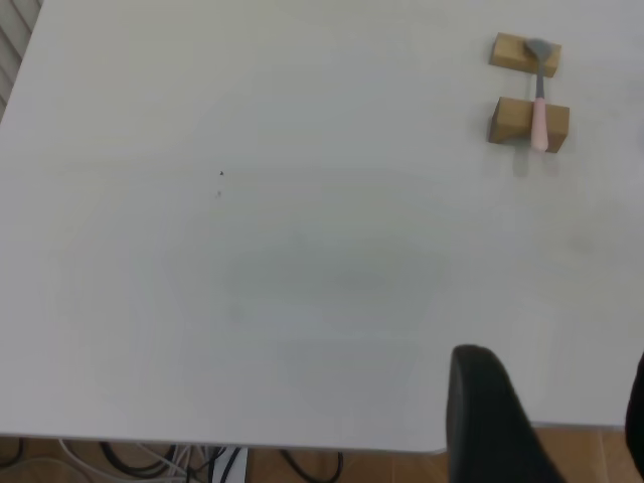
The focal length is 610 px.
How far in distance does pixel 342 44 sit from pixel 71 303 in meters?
0.34

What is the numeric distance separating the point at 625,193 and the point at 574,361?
0.16 metres

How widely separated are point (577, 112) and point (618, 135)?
0.04 m

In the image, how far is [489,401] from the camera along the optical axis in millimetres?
100

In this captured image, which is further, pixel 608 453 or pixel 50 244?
pixel 608 453

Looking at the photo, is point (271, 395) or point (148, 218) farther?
point (148, 218)

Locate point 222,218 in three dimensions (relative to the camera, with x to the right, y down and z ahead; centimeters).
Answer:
(-8.9, -2.5, 51.8)

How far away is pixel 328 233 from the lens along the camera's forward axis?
513 mm

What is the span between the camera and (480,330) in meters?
0.48

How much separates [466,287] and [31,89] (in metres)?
0.43

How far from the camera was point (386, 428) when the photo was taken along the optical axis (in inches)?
17.47

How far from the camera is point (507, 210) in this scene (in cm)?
52.4

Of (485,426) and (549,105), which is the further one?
(549,105)

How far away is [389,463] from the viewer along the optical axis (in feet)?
3.83

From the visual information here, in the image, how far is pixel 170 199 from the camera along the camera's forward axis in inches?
20.71

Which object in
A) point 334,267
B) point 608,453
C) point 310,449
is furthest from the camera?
point 608,453

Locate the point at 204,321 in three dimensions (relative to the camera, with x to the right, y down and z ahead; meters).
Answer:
(-0.096, 0.056, 0.478)

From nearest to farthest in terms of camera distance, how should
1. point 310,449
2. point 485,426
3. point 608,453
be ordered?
point 485,426, point 310,449, point 608,453

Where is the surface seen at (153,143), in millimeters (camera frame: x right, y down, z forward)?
(-156, -94, 551)

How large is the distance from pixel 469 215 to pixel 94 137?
0.34 metres

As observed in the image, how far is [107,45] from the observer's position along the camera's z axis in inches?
23.69

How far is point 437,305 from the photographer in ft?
1.59

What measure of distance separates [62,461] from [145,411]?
34.54 inches
